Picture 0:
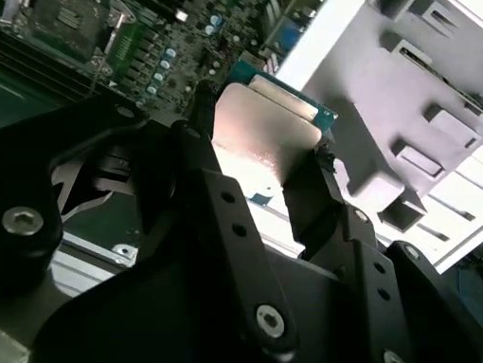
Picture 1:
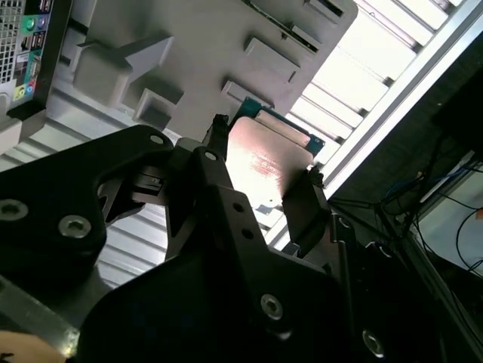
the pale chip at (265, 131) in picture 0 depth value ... 14 cm
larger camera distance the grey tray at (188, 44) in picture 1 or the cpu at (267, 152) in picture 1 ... the grey tray
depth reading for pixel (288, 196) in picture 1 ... 16 cm
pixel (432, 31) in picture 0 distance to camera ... 33 cm
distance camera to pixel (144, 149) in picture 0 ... 10 cm
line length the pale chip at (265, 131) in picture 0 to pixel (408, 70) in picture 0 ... 27 cm
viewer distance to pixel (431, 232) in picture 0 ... 48 cm
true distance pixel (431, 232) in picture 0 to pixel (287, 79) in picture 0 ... 37 cm
